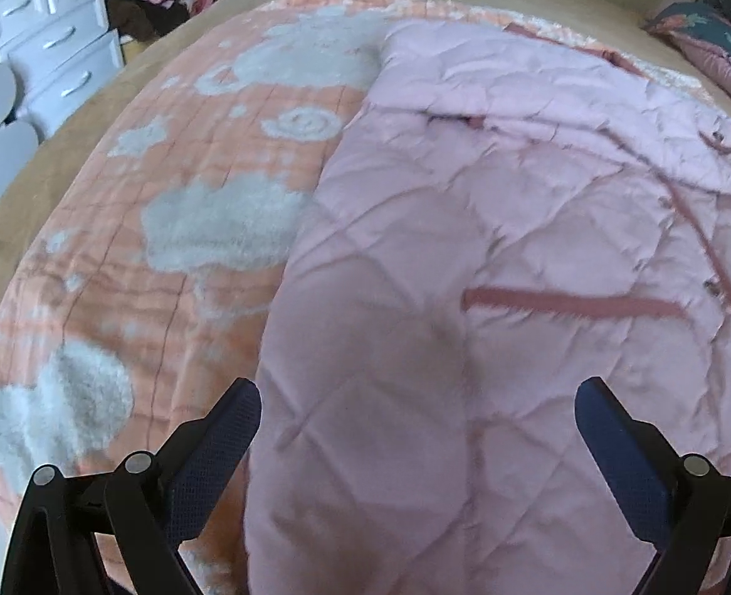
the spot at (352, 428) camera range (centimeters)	14.3
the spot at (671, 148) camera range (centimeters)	25.5
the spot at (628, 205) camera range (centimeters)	24.4
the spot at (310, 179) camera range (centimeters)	28.7
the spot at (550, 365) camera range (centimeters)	16.3
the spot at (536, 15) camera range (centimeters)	68.2
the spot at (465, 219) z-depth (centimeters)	22.0
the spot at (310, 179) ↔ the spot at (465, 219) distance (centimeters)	13.0
